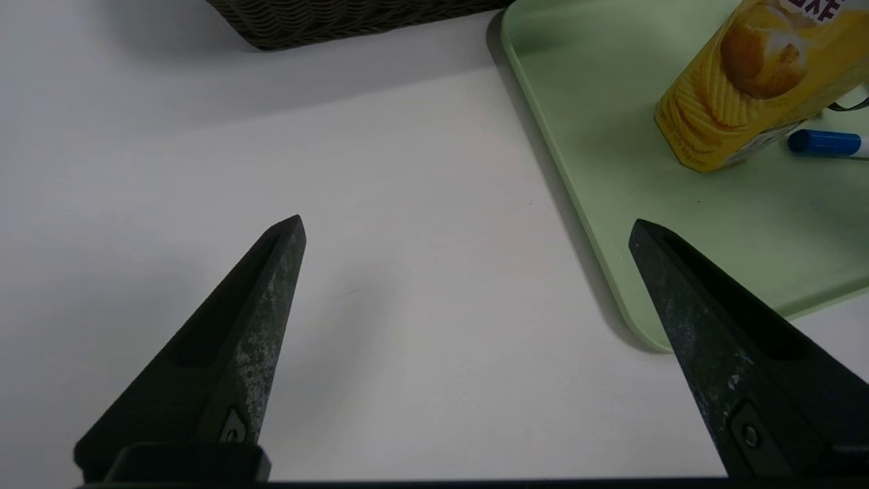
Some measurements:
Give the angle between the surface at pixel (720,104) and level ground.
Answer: 90 degrees
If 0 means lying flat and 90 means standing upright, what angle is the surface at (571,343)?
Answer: 0 degrees
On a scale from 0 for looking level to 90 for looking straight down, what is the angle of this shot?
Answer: 70 degrees
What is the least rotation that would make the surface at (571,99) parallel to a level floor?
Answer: 0 degrees
